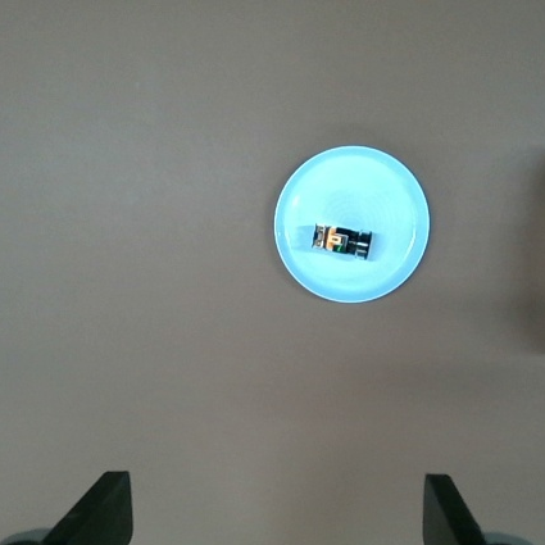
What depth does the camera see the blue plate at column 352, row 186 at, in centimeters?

60.2 cm

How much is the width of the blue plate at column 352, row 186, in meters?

0.186 m

